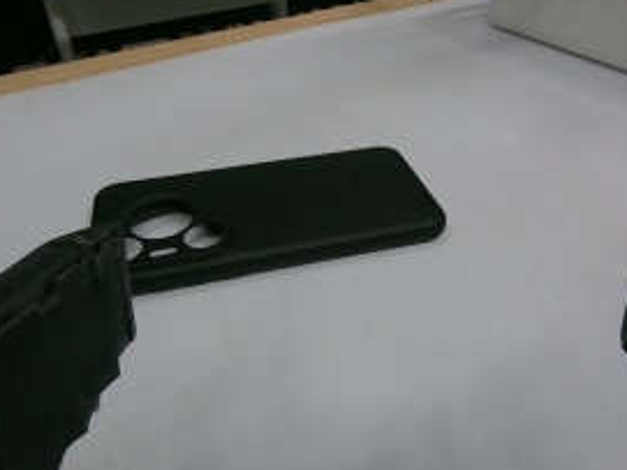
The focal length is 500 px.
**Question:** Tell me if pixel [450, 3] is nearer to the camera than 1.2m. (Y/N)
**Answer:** Y

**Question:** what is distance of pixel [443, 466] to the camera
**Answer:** about 15.7cm

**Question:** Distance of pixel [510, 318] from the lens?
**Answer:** about 20.2cm

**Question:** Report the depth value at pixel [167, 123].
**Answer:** about 33.2cm

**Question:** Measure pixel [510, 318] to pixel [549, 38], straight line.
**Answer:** about 33.6cm

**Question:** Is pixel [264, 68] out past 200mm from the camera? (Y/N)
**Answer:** Y

